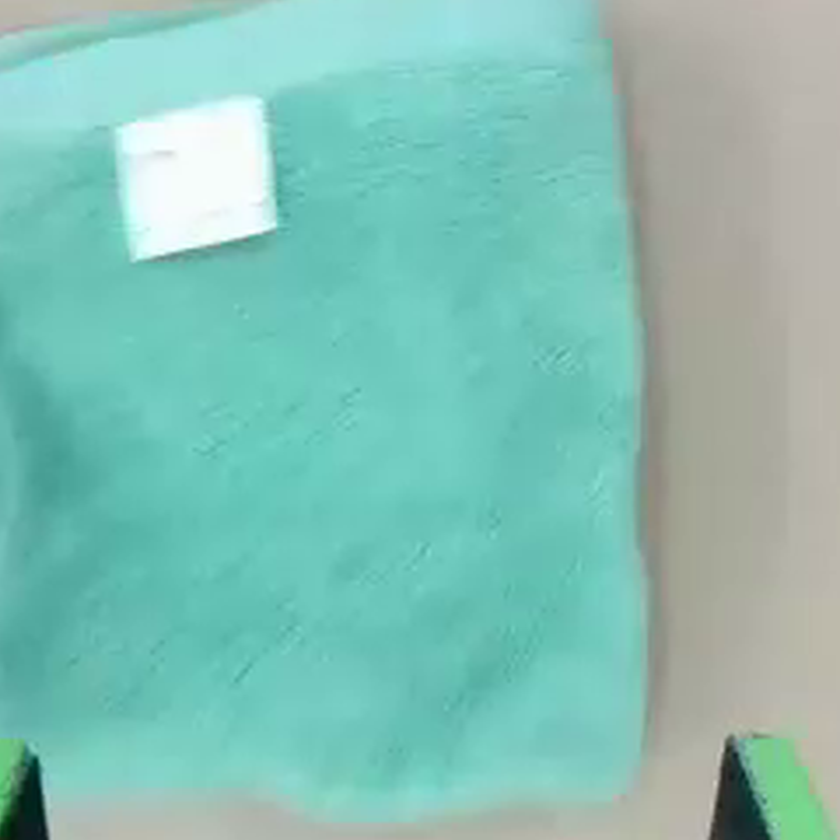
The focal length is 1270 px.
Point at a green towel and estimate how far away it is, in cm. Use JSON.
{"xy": [292, 407], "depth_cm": 27.8}
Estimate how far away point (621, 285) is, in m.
0.261
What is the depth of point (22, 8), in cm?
30.3
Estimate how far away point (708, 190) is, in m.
0.283
